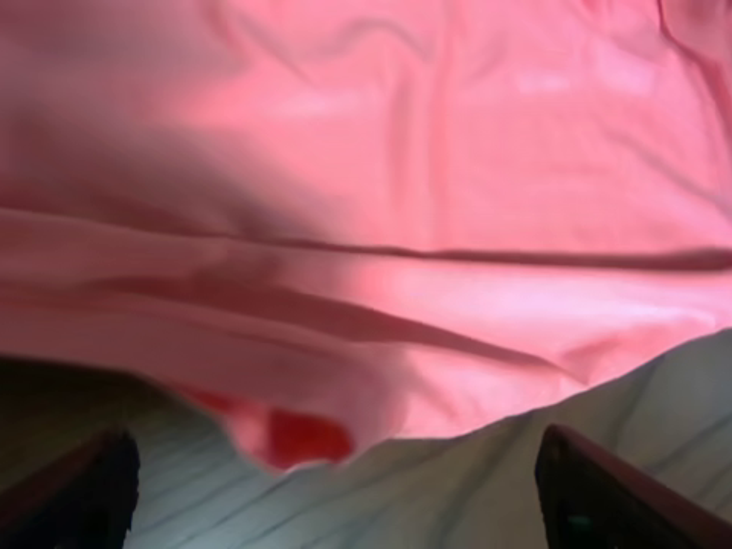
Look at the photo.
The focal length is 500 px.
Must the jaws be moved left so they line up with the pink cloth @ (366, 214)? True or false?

false

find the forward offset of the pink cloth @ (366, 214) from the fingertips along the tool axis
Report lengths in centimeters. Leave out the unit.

10.7

